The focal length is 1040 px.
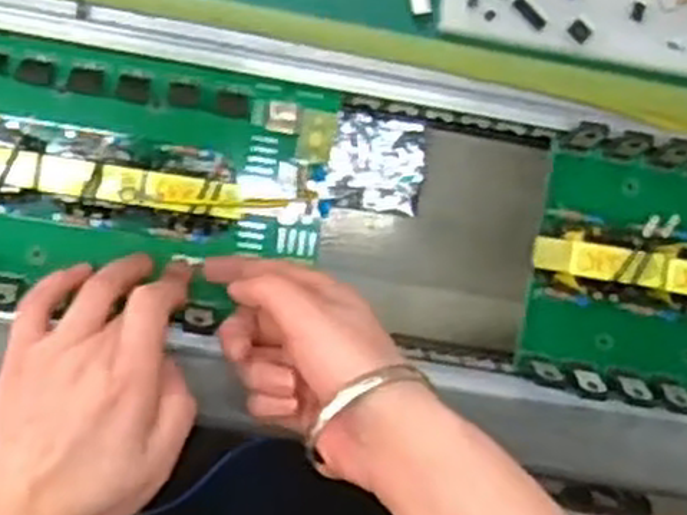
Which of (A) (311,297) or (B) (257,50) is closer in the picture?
(A) (311,297)

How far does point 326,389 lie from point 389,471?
0.040m

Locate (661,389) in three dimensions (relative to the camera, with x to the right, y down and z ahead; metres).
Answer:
(0.157, 0.065, 0.542)

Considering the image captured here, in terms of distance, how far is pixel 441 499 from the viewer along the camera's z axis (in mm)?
405

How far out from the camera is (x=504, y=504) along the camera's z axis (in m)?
0.398

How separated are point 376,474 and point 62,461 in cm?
12.6

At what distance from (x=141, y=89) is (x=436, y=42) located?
14.5 centimetres

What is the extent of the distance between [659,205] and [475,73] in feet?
0.397

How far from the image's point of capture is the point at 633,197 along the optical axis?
55.0 centimetres

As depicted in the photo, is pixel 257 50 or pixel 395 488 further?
pixel 257 50

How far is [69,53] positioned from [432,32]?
17.6 centimetres

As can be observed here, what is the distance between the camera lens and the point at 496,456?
40.5cm

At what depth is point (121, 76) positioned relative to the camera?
490 millimetres

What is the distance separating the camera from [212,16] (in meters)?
0.487

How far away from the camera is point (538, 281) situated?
1.748ft

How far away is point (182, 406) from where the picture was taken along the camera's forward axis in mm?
442

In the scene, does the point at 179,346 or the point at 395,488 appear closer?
the point at 395,488

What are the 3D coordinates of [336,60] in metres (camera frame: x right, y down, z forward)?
(-0.004, -0.096, 0.505)

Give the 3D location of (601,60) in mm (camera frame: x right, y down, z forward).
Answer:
(125, -96, 516)

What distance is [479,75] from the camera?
512 mm

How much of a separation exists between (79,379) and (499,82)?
9.69 inches
